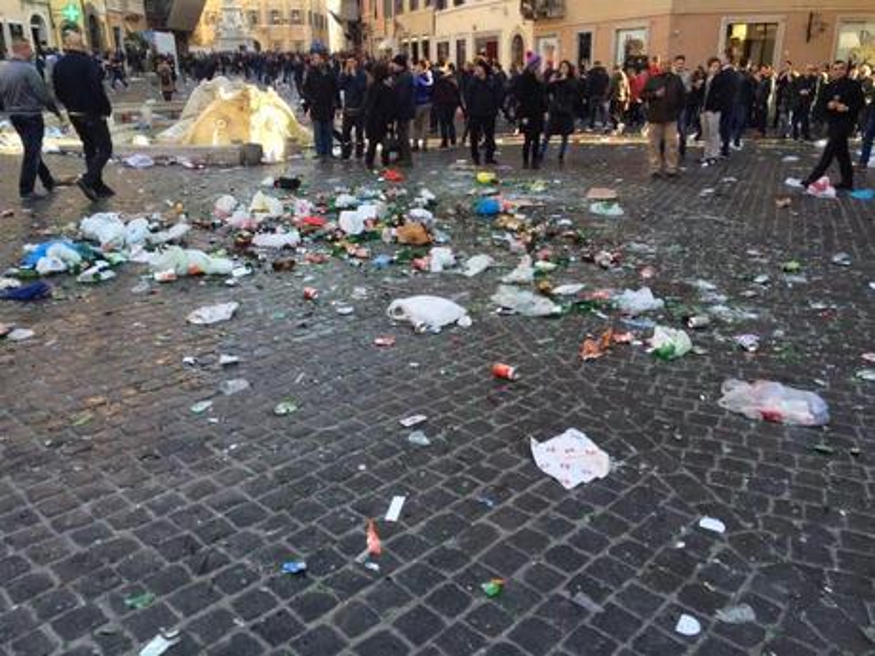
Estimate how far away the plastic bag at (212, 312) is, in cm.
559.0
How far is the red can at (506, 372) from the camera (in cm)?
454.7
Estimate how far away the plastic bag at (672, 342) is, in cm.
494.9
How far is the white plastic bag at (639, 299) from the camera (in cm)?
578.9
